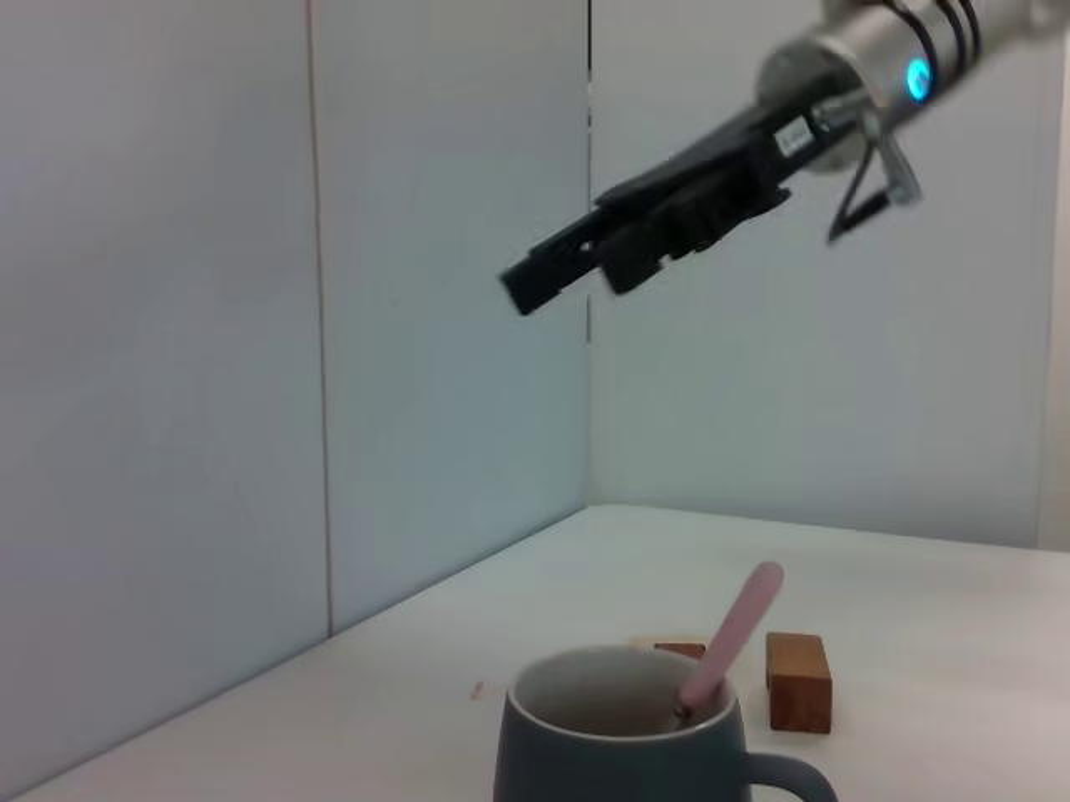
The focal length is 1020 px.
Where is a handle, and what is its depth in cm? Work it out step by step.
Pixel: (733, 637)
Edge pixels: (681, 720), (775, 564)
Span in pixels = √((775 − 681)² + (720 − 564)²) = 182 px
Real span ≈ 6.7 cm
Distance = focal length × real span ÷ span in pixels = 1020 × 6.7 ÷ 182 = 37.5 cm
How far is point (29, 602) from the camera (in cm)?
48.6
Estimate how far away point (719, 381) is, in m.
1.020
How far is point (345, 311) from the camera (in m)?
0.694
